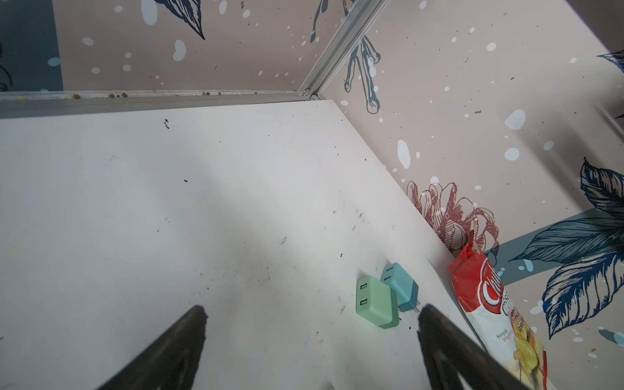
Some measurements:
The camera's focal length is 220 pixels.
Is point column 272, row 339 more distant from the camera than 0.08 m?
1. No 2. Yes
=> 2
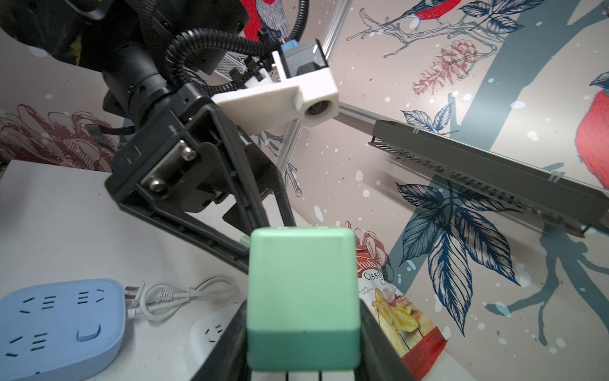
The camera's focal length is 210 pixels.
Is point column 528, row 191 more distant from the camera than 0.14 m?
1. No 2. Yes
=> 2
